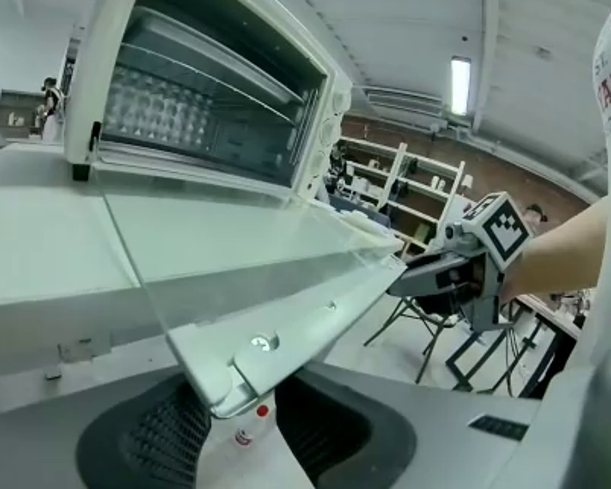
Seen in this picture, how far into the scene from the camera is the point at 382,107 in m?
3.736

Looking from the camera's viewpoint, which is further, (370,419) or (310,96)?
(310,96)

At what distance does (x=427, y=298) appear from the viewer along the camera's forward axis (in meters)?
0.300

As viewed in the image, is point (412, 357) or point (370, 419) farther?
point (412, 357)

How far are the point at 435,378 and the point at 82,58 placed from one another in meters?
2.215

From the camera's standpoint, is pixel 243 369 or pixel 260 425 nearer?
pixel 243 369

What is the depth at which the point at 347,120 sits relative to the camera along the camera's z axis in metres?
4.218

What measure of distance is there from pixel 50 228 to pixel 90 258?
0.037 meters

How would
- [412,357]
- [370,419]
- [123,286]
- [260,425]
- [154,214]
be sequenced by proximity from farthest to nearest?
[412,357] > [260,425] > [154,214] > [123,286] > [370,419]

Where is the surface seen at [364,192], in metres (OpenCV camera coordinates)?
(1.014, -0.886, 4.008)

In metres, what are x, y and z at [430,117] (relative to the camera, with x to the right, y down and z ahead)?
(2.057, -1.948, 3.377)

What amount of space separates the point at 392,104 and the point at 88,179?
4451mm

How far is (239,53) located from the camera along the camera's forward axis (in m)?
0.253

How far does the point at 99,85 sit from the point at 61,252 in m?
0.163

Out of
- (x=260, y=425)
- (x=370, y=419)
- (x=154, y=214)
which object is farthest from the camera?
(x=260, y=425)

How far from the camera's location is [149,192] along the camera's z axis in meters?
0.173

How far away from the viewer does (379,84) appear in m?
3.447

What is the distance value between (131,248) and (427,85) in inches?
162.93

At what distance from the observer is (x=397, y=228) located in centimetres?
381.7

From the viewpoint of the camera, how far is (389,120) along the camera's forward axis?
3.917 m

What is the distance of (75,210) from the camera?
0.092m

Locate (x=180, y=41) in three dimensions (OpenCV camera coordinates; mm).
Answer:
(-125, -239, 187)

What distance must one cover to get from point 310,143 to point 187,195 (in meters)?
0.261
